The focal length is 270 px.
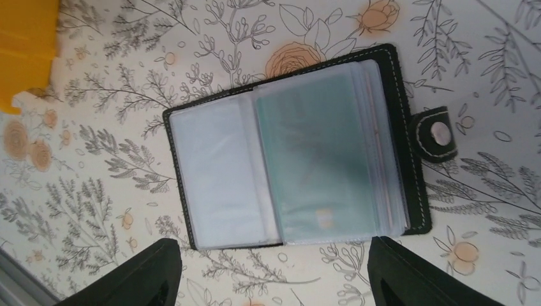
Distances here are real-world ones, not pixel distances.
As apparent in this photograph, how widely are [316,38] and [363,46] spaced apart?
2.8cm

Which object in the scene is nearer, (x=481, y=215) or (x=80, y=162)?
(x=481, y=215)

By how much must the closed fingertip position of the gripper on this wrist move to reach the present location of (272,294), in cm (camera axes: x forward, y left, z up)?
(8.7, 0.2, -5.9)

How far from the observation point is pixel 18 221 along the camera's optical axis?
0.913ft

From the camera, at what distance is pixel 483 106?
0.444 ft

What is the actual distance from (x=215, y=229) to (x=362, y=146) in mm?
115

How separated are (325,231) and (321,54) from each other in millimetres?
104

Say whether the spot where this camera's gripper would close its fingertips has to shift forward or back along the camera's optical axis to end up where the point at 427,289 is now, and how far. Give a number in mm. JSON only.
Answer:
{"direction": "back", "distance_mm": 33}

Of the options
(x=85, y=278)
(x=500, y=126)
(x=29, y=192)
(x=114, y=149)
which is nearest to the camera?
(x=500, y=126)

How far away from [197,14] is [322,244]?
6.93 inches

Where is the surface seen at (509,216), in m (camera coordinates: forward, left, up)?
(0.134, -0.118, -0.030)

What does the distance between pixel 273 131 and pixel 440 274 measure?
0.117 m

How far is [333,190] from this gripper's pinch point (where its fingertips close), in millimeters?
73

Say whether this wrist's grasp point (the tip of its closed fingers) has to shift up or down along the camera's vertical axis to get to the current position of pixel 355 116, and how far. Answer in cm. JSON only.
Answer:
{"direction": "up", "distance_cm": 5.5}

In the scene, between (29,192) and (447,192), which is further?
(29,192)

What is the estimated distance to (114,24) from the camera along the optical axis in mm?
217

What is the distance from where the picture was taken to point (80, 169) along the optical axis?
0.791 feet

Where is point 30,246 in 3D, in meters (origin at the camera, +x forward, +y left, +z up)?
(0.273, 0.243, -0.092)

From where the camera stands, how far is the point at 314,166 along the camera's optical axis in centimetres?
16.2

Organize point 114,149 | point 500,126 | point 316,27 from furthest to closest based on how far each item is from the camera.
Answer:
point 114,149 → point 316,27 → point 500,126

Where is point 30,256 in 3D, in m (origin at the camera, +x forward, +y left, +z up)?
(0.275, 0.245, -0.102)

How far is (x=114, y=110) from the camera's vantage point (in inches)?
8.76

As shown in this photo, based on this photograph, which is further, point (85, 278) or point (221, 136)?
point (85, 278)

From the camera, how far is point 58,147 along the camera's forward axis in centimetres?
25.0

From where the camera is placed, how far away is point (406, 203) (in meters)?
0.148

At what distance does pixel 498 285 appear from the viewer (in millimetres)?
138

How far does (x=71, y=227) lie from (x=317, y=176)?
0.776 ft
